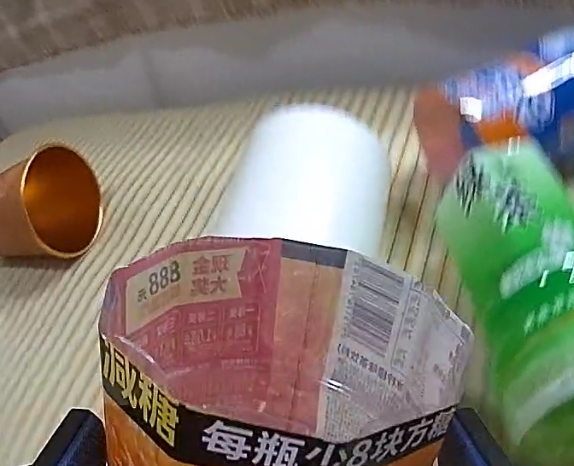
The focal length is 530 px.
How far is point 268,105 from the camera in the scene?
38.3cm

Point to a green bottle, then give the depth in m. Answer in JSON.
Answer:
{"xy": [557, 299], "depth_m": 0.148}

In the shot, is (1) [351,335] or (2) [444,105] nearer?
(1) [351,335]

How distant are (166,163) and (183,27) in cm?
11.6

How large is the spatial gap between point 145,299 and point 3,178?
222mm

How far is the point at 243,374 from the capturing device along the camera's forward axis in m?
0.144

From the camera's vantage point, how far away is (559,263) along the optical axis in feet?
0.516

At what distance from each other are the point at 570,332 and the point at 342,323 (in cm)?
6.9

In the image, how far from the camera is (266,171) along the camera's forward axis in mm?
213

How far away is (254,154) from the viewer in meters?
0.226

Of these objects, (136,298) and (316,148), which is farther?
(316,148)

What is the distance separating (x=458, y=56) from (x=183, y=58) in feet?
0.713

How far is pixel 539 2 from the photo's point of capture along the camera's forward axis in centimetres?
28.8

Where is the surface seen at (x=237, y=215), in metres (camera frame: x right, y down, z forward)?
(-0.019, -0.007, 0.204)

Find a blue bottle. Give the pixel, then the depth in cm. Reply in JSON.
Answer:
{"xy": [540, 102], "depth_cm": 22.5}

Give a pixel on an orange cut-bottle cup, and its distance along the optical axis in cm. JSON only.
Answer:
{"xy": [275, 461], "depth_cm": 7.5}

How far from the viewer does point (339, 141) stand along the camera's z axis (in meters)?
0.220

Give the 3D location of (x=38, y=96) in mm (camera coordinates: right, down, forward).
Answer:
(-252, -144, 483)

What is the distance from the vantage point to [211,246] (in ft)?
0.446

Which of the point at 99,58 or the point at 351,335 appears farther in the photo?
the point at 99,58
